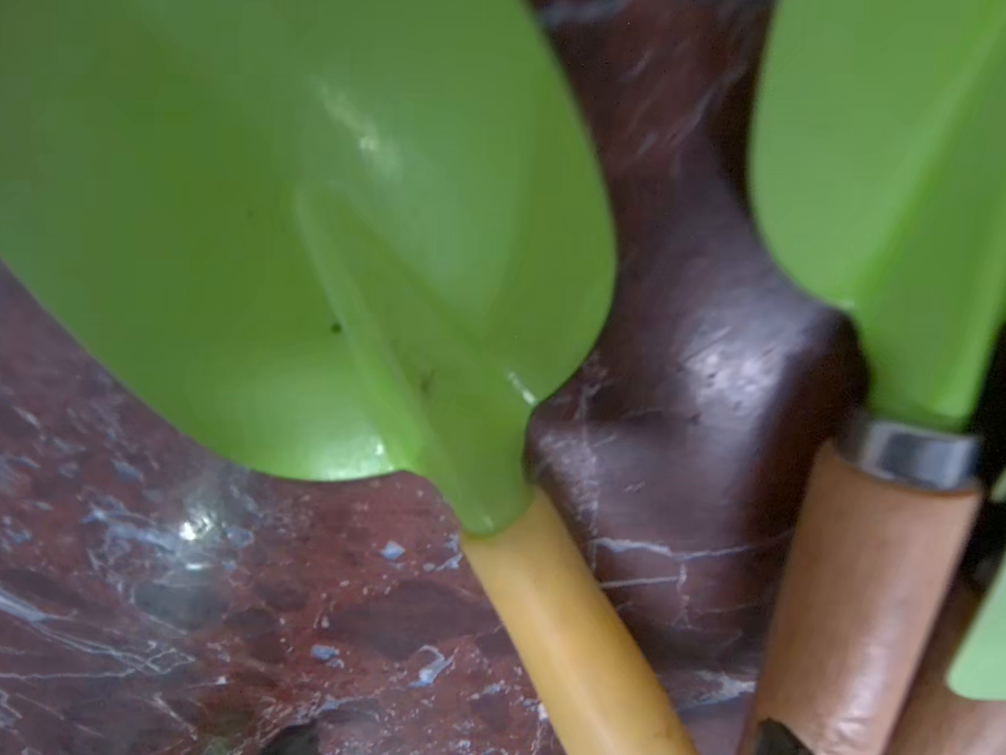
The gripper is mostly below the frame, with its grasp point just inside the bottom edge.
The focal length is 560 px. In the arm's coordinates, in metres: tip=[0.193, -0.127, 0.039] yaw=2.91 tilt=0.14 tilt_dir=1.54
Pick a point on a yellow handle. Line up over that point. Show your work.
Yellow handle: pixel (601, 692)
Where the gripper would land: (531, 696)
Offset right in the image ≈ 0.013 m
Offset up in the image ≈ 0.002 m
Image right, in the arm's axes = (cos(yaw), sin(yaw)) = (cos(2.91), sin(2.91)) = (-0.973, 0.230)
Image up, in the arm's axes = (-sin(yaw), cos(yaw)) = (-0.230, -0.973)
Move = offset right × image right + offset up × image up = 0.013 × (-0.973, 0.230) + 0.002 × (-0.230, -0.973) = (-0.013, 0.001) m
Target = tip + move = (0.193, -0.127) + (-0.013, 0.001) = (0.180, -0.126) m
Length of the move = √((-0.013)² + 0.001²) = 0.013 m
Lined up to begin with (within 0.02 m)? 0.013 < 0.02, so yes
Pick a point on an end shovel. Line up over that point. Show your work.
End shovel: pixel (272, 200)
Where the gripper would land: (531, 696)
Offset right in the image ≈ -0.034 m
Offset up in the image ≈ 0.077 m
Image right, in the arm's axes = (cos(yaw), sin(yaw)) = (cos(2.91), sin(2.91)) = (-0.973, 0.230)
Image up, in the arm's axes = (-sin(yaw), cos(yaw)) = (-0.230, -0.973)
Move = offset right × image right + offset up × image up = -0.034 × (-0.973, 0.230) + 0.077 × (-0.230, -0.973) = (0.015, -0.083) m
Target = tip + move = (0.193, -0.127) + (0.015, -0.083) = (0.208, -0.210) m
Length of the move = √(0.015² + (-0.083)²) = 0.084 m
Lined up to begin with (within 0.02 m)? 0.084 ≥ 0.02, so no
